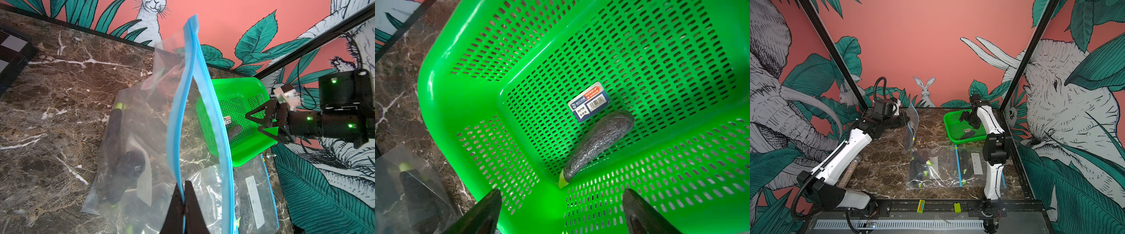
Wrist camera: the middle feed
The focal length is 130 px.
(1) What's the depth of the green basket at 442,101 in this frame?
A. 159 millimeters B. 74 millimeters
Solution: A.
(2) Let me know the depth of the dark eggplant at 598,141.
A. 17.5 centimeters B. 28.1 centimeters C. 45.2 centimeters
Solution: A.
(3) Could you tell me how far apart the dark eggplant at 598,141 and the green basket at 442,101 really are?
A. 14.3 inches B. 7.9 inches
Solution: B.
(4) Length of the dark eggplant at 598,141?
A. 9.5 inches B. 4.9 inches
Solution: B.
